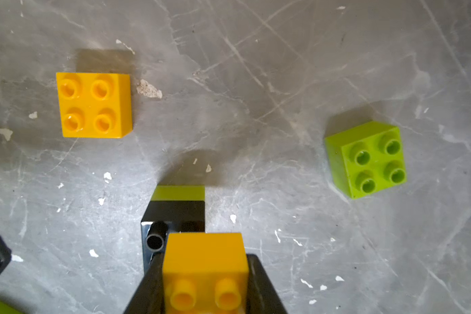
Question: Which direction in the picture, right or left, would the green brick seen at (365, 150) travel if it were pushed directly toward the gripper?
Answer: Left.

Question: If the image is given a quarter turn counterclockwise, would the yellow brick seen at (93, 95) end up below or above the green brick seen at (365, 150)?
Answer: Below.

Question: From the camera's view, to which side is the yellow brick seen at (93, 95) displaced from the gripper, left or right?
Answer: Left.

